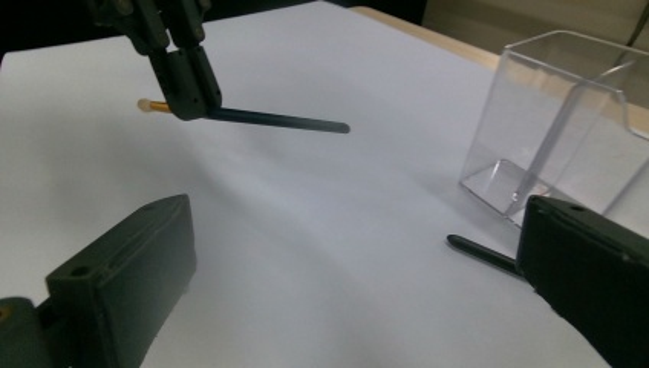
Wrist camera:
lens-to-pixel (296, 42) distance ... 47.0 centimetres
pixel (297, 316) to pixel (92, 112) dist ... 29.9 centimetres
more remote of pixel (640, 118) and pixel (92, 112) ... pixel (92, 112)
pixel (297, 316) distance to camera ... 17.3 centimetres
closest between pixel (568, 269) and pixel (469, 109) ... pixel (568, 269)
pixel (587, 273) z-depth ... 6.9 centimetres
line length pixel (296, 42) to pixel (469, 109) ... 26.3 centimetres
